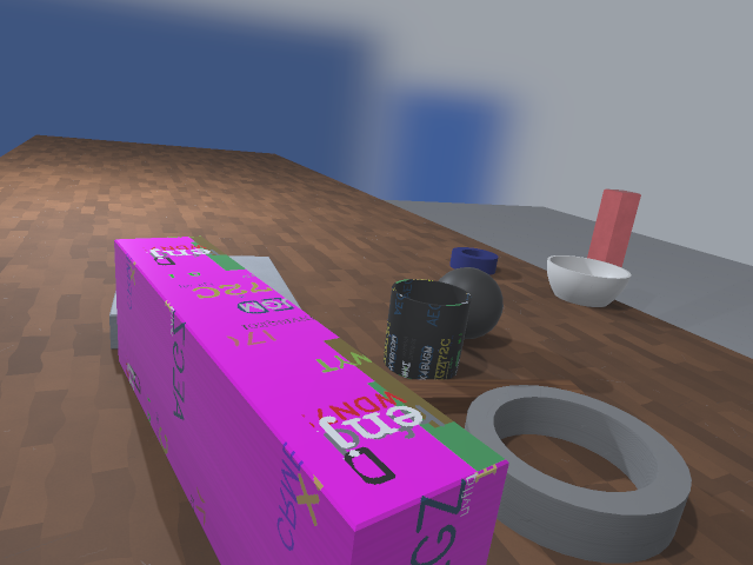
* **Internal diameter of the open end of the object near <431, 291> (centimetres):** 5.0
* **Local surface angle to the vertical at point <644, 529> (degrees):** 0
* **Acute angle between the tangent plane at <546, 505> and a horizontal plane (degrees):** 90
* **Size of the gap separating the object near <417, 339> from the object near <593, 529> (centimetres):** 5.1
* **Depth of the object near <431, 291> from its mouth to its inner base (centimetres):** 5.1
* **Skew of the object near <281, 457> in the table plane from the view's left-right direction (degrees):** 54
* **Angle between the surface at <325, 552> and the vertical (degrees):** 0
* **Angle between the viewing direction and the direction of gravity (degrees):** 72
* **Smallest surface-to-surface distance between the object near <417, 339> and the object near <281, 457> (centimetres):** 10.1
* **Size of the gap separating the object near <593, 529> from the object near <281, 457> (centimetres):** 6.1
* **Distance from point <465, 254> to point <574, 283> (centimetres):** 13.3
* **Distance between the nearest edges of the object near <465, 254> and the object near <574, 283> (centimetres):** 6.1
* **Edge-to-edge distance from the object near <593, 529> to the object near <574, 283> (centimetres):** 24.8
